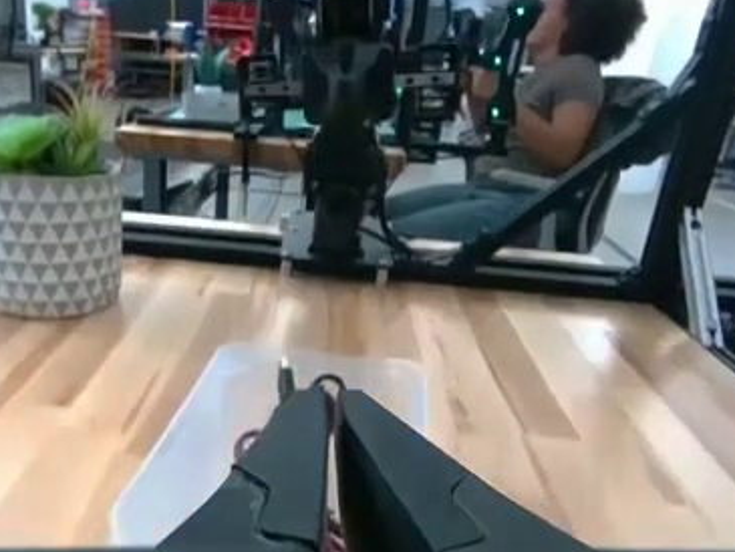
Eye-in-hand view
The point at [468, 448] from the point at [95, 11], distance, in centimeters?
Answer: Around 481.2 cm.
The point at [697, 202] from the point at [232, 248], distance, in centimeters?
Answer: Around 49.8 cm.
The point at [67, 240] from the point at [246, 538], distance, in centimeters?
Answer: Around 52.9 cm.
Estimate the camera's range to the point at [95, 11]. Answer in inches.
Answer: Roughly 172.7 in.
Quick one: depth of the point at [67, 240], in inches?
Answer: It's 20.7 in away.
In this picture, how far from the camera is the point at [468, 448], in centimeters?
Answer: That's 44.2 cm.
